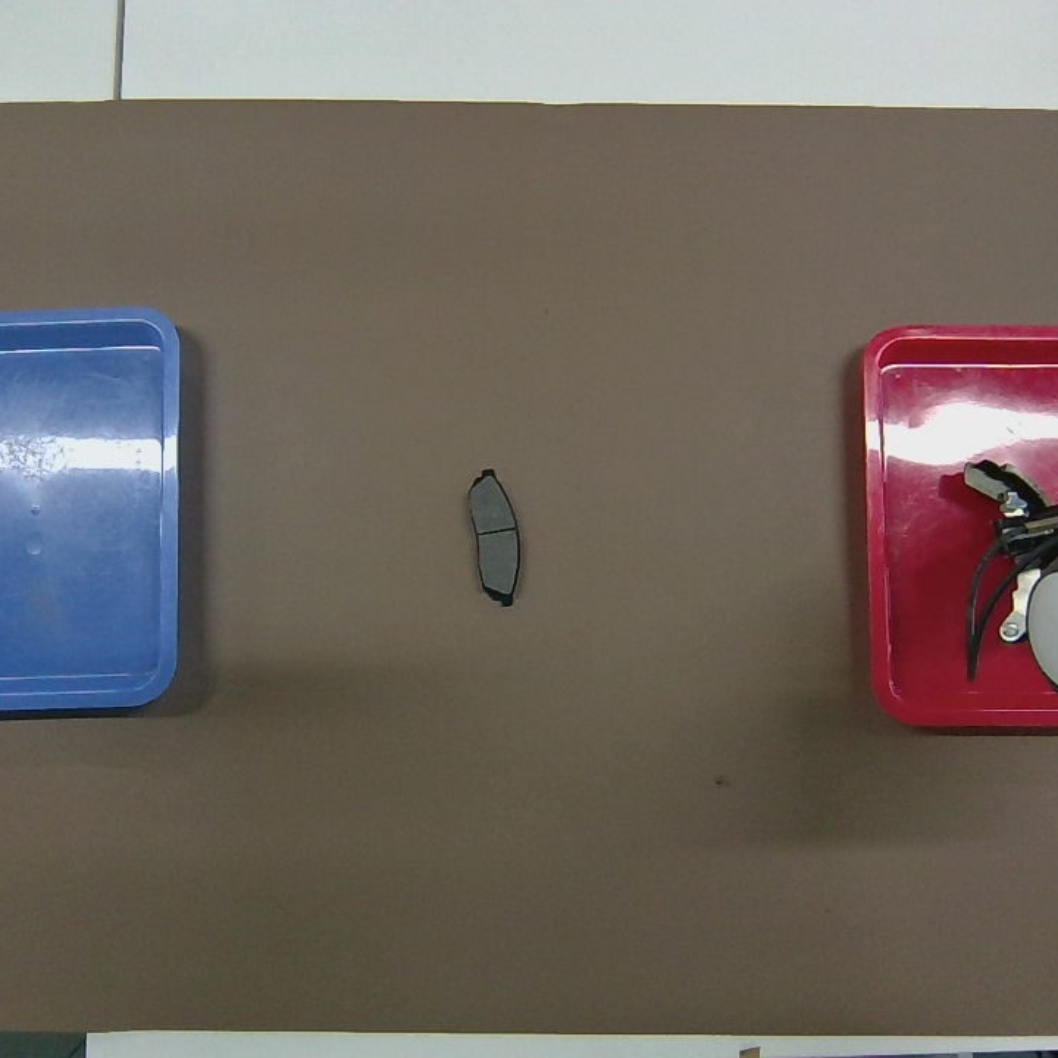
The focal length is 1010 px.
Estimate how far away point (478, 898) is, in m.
0.821
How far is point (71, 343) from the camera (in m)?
0.870
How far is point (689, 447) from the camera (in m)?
0.871
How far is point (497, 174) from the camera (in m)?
0.895
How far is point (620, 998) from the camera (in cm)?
81.5
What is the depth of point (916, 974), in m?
0.815
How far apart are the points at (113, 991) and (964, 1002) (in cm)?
68.7
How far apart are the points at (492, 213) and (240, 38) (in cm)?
28.4
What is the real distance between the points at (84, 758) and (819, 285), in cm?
74.4
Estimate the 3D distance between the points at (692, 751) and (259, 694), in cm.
36.6
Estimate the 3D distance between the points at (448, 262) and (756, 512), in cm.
34.5
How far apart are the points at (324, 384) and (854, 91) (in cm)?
54.3
